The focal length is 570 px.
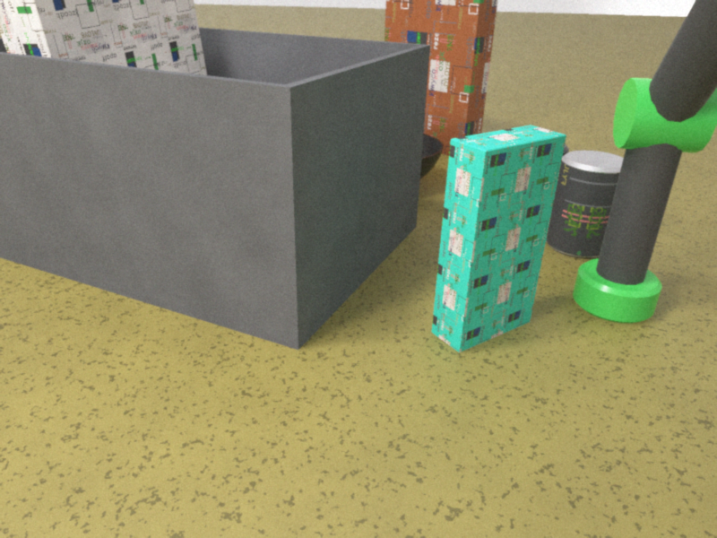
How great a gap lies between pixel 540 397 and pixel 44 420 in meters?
0.371

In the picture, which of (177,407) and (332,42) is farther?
(332,42)

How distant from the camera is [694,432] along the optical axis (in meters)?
0.413

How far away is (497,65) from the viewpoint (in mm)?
2029

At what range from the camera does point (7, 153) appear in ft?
1.798

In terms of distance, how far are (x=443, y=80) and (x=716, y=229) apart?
48.1 centimetres

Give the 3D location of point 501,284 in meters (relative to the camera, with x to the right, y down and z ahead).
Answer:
(0.123, 0.013, 0.487)

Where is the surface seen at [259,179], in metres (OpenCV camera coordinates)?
(-0.075, -0.068, 0.432)

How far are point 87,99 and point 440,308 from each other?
1.139 ft

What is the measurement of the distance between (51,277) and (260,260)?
27.3 cm

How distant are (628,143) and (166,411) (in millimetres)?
430

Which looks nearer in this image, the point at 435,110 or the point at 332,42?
the point at 332,42

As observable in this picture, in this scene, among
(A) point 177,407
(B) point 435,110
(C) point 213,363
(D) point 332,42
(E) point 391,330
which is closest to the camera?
(A) point 177,407

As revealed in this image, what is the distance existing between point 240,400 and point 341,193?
195 mm

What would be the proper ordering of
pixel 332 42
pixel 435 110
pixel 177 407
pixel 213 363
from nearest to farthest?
1. pixel 177 407
2. pixel 213 363
3. pixel 332 42
4. pixel 435 110

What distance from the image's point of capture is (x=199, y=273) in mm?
504

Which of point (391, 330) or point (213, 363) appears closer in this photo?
point (213, 363)

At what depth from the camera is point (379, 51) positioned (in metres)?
0.649

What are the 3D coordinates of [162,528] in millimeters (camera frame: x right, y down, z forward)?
(-115, 152, 333)

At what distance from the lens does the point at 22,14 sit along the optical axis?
511 millimetres

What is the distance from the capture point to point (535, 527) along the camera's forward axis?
33.9 cm

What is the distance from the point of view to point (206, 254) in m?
0.490

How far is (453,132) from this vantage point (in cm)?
99.3
